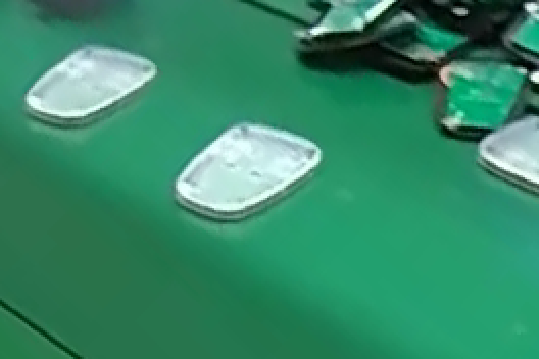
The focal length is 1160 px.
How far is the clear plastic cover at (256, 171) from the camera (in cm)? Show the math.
Opposite edges: (194, 212), (295, 133)
Physical span ≈ 8.4 cm
Apparent span = √((295 − 194)² + (212 − 133)²) = 128 px
Distance from the camera = focal length × physical span ÷ apparent span = 1160 × 8.4 ÷ 128 = 76.1 cm
